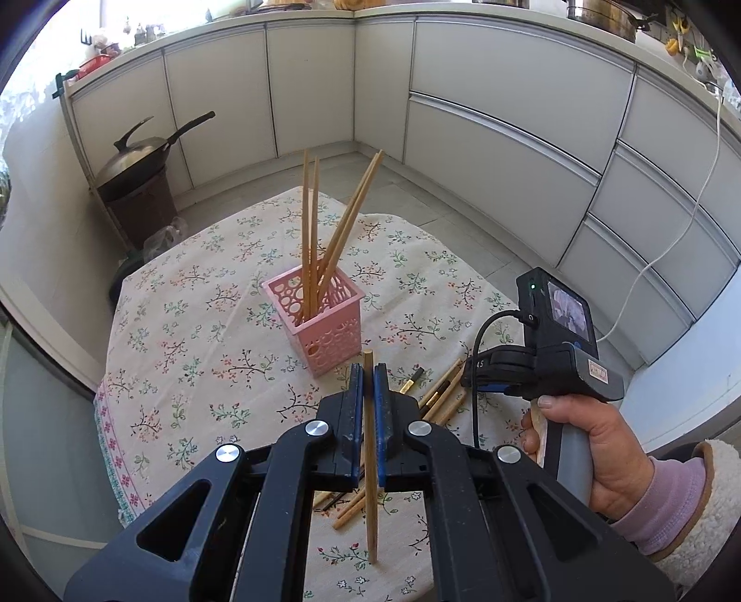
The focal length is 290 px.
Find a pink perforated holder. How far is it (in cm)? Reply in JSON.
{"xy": [328, 339], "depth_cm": 28.2}
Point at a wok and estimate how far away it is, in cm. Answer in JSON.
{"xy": [145, 159], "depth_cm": 55.8}
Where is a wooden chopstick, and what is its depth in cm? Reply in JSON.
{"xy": [369, 381], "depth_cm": 11.3}
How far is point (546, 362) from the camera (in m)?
0.160
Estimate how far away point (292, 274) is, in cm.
28.8
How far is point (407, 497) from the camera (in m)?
0.234
